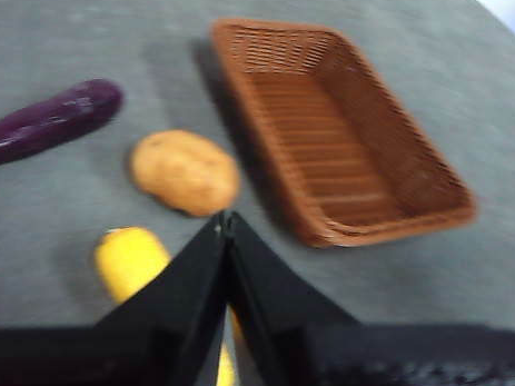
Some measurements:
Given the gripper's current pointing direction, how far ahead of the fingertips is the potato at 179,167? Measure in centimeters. Along the tool axis, the potato at 179,167 sits beyond the tool tip by 24.7 centimeters.
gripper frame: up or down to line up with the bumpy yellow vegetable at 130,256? In the end effector's frame, the vertical direction toward the bumpy yellow vegetable at 130,256 is down.
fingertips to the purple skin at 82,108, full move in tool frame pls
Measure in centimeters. The fingertips will meet the purple skin at 82,108 after a gripper-frame move of 12.2 centimeters to the left, 6.4 centimeters down and 29.2 centimeters forward.
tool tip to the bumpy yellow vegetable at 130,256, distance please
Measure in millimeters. The Euclidean distance from the gripper fingertips to the bumpy yellow vegetable at 130,256 is 225 millimeters.
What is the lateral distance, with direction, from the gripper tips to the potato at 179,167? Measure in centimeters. To line the gripper up with the potato at 179,167, it needs to move 3.7 centimeters to the left.
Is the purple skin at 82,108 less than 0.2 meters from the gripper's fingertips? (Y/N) N
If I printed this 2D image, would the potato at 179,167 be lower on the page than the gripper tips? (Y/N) N.
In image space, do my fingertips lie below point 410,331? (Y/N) N.
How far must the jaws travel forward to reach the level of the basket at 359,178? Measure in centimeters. The forward distance from the fingertips along the gripper's axis to the basket at 359,178 is 37.2 centimeters.
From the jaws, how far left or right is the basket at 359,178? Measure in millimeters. To line the gripper up with the basket at 359,178, it needs to move 143 millimeters to the right.
